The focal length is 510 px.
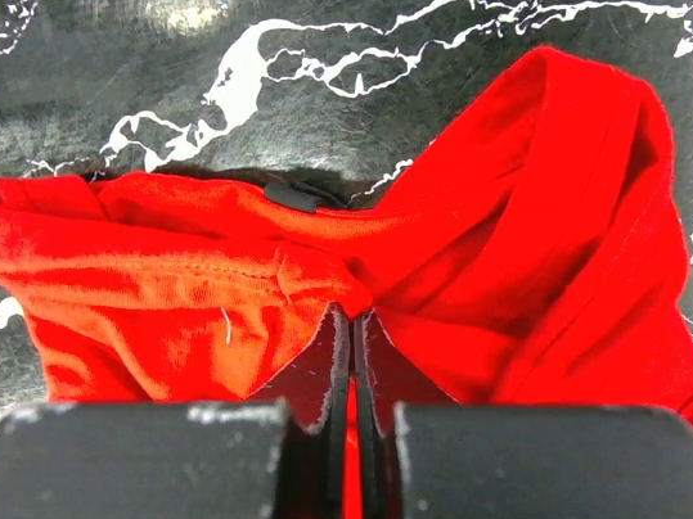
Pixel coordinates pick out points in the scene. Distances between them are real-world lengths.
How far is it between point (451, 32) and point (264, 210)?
7.0 cm

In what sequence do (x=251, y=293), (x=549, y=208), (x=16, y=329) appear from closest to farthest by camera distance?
(x=549, y=208) < (x=251, y=293) < (x=16, y=329)

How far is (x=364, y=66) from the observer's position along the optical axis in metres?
0.137

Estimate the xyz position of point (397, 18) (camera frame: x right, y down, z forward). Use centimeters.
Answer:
(1.4, -6.4, 13.2)

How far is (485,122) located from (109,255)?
0.106m

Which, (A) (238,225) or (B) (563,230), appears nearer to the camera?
(B) (563,230)

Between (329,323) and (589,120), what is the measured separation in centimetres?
7.8

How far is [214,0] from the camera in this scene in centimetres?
13.8

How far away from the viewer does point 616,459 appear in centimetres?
3.1

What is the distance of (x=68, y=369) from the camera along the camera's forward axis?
15.4cm

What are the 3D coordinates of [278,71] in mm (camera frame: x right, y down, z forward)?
(-19, -53, 141)

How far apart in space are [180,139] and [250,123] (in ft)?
0.074

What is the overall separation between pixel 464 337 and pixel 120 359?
0.103m

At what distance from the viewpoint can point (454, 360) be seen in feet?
0.460

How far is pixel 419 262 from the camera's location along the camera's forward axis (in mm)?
137

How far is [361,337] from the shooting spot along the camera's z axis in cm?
11.5

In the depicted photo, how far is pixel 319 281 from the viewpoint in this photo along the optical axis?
13.4cm

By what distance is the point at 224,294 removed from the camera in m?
0.142

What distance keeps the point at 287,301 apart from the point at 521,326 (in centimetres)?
6.6

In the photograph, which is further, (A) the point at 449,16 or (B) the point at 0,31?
(B) the point at 0,31

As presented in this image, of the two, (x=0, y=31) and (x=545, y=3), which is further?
(x=0, y=31)

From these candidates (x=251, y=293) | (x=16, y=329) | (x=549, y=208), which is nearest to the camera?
(x=549, y=208)

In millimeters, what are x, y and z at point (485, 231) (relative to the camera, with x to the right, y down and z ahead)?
(37, -7, 134)
